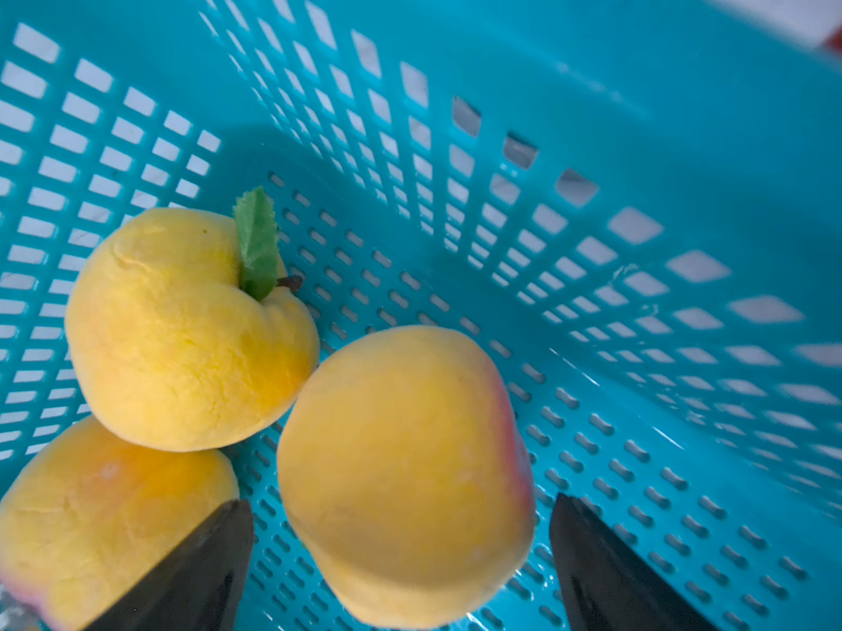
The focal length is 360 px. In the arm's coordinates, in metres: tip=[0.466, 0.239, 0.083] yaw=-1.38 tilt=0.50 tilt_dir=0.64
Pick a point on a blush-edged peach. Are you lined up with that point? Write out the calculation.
Blush-edged peach: pixel (404, 473)
Going straight down, the gripper lands at: (402, 521)
Gap right in the picture ≈ 0.002 m
Gap up in the picture ≈ 0.016 m
Picture right, in the arm's axes = (cos(yaw), sin(yaw)) = (cos(-1.38), sin(-1.38)) = (0.190, -0.982)
Picture up, in the arm's axes = (-sin(yaw), cos(yaw)) = (0.982, 0.190)
Move = gap right · picture right + gap up · picture up = 0.002 · (0.190, -0.982) + 0.016 · (0.982, 0.190) = (0.016, 0.001) m
New position = tip + move = (0.466, 0.239) + (0.016, 0.001) = (0.482, 0.240) m
Length of the move = √(0.016² + 0.001²) = 0.016 m
Lined up (within 0.02 m)? 0.016 < 0.02, so yes
